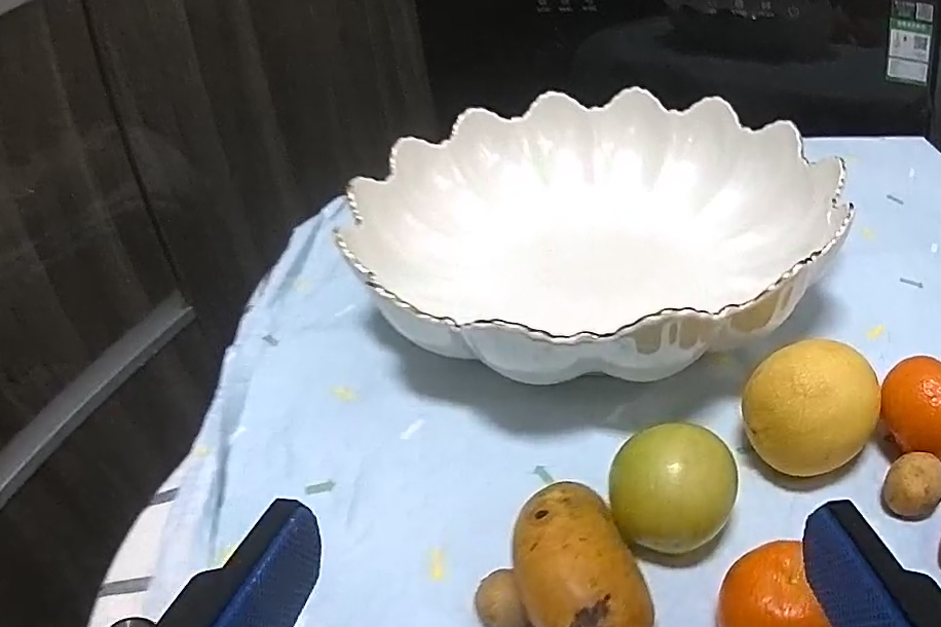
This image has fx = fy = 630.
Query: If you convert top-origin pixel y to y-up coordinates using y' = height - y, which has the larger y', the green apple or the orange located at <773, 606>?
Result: the green apple
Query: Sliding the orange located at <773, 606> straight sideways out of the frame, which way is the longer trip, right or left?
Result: left
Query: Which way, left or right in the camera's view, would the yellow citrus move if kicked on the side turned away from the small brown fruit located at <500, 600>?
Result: left
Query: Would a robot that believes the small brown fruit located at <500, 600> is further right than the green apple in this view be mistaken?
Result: yes
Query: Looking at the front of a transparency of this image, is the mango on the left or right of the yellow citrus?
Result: left
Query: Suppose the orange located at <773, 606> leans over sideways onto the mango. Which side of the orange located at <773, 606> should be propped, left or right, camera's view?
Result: left
